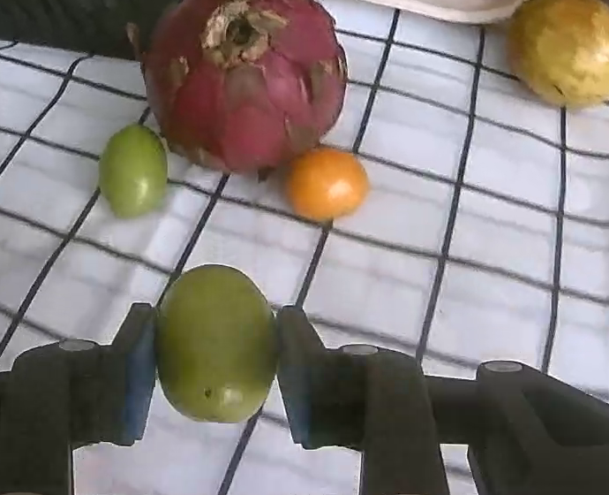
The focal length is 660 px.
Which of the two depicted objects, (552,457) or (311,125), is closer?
(552,457)

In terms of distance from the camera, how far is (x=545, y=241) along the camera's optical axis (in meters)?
0.259

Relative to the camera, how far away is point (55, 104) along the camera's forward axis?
0.942ft

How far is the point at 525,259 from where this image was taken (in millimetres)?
254

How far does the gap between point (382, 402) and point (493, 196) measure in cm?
20.0

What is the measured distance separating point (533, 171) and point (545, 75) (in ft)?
0.144

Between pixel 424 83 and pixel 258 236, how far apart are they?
11.6 centimetres

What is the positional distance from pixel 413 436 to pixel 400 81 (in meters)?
0.250

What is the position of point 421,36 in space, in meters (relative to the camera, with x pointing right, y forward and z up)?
(0.062, 0.323, 0.106)

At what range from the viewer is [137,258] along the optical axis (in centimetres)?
24.6

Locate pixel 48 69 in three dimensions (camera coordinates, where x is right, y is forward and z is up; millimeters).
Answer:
(-122, 293, 84)

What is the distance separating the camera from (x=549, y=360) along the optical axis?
23.0cm

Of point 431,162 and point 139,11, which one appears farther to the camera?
point 139,11

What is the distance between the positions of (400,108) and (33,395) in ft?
0.796

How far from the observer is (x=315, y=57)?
228 millimetres

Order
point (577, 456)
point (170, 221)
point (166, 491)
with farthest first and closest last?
point (170, 221) > point (166, 491) > point (577, 456)

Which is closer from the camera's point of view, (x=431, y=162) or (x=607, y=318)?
(x=607, y=318)

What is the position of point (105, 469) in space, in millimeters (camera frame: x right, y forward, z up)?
(-63, 202, -74)

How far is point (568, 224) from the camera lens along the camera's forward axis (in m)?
0.265

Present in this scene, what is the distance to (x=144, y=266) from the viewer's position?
244mm

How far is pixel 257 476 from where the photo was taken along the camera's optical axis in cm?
20.5

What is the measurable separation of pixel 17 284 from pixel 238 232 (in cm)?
8.8

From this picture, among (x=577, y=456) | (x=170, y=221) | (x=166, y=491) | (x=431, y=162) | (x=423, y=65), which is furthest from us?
(x=423, y=65)
